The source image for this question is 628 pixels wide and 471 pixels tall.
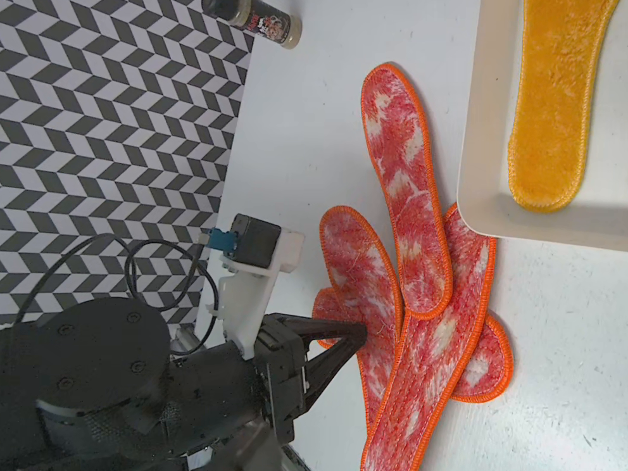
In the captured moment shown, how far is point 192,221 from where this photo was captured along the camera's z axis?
0.76 metres

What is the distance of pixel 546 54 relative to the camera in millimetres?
251

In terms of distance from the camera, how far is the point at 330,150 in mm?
470

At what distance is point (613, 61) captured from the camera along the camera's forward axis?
0.22 m

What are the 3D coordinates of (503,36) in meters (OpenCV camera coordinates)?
(0.136, -0.135, 0.274)

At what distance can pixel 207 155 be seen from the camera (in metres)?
0.73

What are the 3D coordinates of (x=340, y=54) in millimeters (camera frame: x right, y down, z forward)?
(31, -187, 464)

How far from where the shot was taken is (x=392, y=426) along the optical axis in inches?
13.84

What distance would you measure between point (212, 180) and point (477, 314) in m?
0.55

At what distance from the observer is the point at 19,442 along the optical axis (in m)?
0.24

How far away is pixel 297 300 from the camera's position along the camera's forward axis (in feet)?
1.65

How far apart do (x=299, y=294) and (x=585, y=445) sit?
322 mm

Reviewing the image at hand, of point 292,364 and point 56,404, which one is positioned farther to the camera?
point 292,364

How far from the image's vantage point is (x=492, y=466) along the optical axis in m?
0.29

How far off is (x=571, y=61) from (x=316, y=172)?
30.2cm

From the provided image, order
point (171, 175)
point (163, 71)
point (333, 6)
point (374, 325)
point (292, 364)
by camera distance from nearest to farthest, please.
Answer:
point (292, 364), point (374, 325), point (333, 6), point (163, 71), point (171, 175)

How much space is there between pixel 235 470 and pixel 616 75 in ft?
0.90

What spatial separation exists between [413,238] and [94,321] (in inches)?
8.22

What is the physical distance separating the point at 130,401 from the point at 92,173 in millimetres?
485

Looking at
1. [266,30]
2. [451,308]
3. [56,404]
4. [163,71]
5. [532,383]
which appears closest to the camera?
[56,404]

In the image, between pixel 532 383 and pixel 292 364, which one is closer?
pixel 532 383

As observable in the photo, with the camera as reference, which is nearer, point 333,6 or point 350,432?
point 350,432

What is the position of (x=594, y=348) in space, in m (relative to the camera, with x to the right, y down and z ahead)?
(0.170, 0.066, 0.232)
